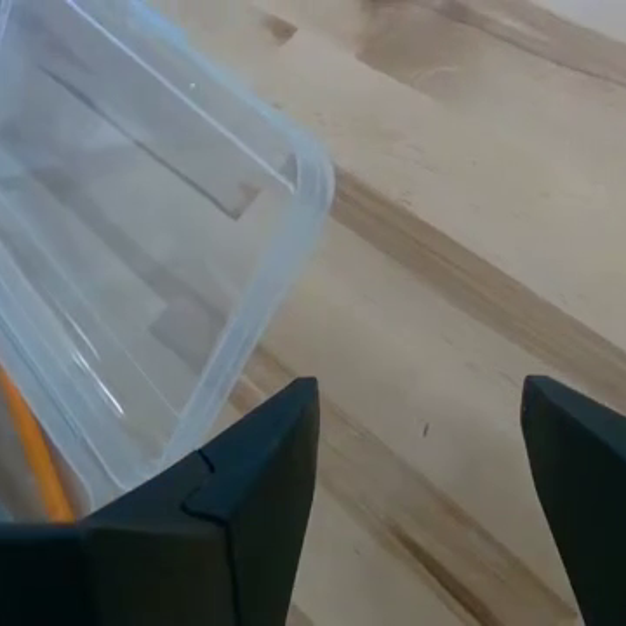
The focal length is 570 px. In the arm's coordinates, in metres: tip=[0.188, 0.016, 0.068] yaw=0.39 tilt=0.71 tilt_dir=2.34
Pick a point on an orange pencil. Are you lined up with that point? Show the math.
Orange pencil: at (44, 475)
Going straight down, the gripper lands at: (492, 441)
Gap right in the image: about -0.174 m
Gap up in the image: about -0.012 m
Image right, in the arm's axes = (cos(yaw), sin(yaw)) = (cos(0.39), sin(0.39)) = (0.925, 0.380)
Image up, in the arm's axes = (-sin(yaw), cos(yaw)) = (-0.380, 0.925)
Move = gap right * image right + gap up * image up = -0.174 * (0.925, 0.380) + (-0.012) * (-0.380, 0.925) = (-0.156, -0.077) m
Target = tip + move = (0.188, 0.016) + (-0.156, -0.077) = (0.032, -0.061) m
Length of the move = sqrt((-0.156)^2 + (-0.077)^2) = 0.174 m
Lined up (within 0.02 m)? 0.174 >= 0.02, so no
